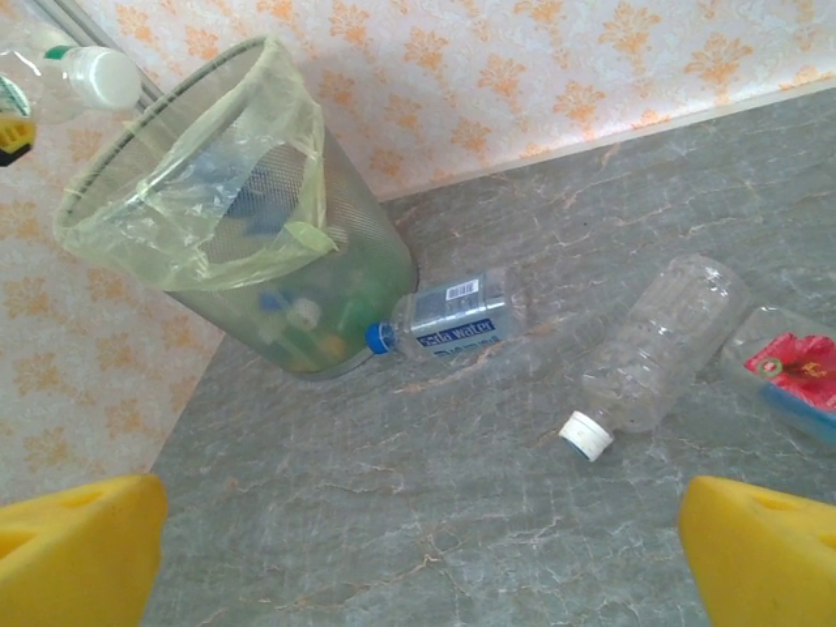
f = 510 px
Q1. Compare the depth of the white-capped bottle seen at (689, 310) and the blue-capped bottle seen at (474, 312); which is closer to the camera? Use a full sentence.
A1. Comparing the white-capped bottle seen at (689, 310) and the blue-capped bottle seen at (474, 312), the smaller distance from the camera belongs to the white-capped bottle.

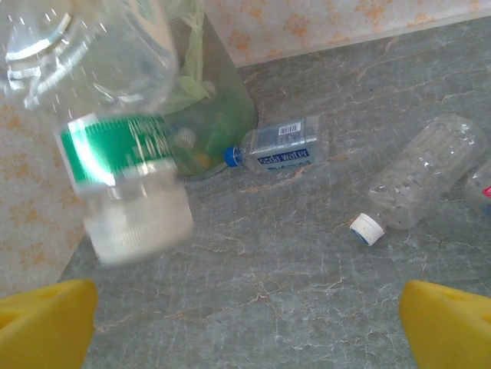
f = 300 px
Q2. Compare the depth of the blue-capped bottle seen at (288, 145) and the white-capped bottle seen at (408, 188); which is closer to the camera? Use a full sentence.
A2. Comparing the blue-capped bottle seen at (288, 145) and the white-capped bottle seen at (408, 188), the smaller distance from the camera belongs to the white-capped bottle.

